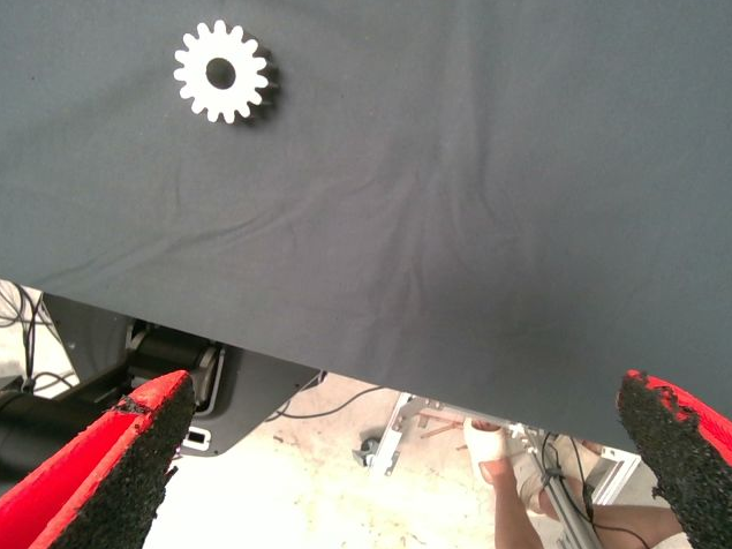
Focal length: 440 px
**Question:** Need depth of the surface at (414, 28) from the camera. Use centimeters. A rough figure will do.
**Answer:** 26

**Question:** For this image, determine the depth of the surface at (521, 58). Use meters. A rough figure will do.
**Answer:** 0.27

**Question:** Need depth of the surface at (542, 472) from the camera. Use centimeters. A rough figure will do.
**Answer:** 106

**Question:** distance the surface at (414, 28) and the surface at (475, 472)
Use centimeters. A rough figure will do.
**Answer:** 150

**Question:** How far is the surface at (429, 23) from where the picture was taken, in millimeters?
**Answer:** 259

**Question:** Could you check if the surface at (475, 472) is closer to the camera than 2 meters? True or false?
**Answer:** True

